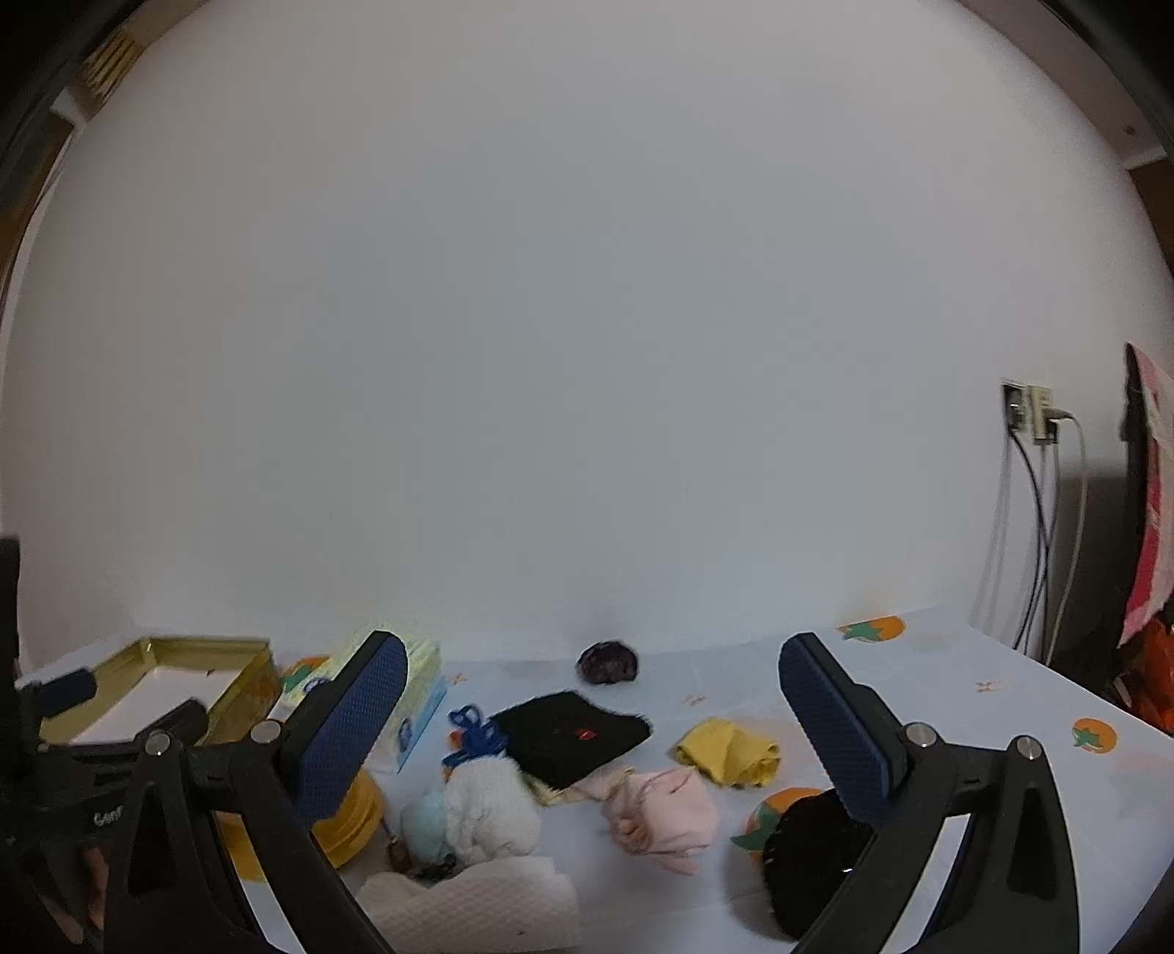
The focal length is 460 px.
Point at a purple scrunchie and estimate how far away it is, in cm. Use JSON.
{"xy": [607, 663], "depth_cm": 42.1}
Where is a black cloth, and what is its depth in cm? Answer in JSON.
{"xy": [573, 734], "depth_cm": 29.0}
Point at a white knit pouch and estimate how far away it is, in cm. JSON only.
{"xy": [489, 808], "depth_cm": 21.1}
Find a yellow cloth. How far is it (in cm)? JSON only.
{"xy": [727, 753], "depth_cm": 28.0}
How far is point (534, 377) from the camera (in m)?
0.434
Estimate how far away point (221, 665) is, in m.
0.360
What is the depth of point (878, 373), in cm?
43.8
